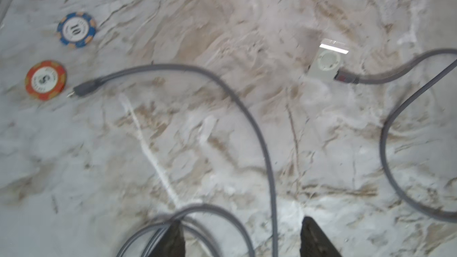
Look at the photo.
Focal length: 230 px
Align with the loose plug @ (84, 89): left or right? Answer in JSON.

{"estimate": "left"}

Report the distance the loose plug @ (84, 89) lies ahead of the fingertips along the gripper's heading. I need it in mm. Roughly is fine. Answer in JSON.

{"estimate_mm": 151}

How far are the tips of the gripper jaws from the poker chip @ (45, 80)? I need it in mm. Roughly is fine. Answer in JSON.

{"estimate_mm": 263}

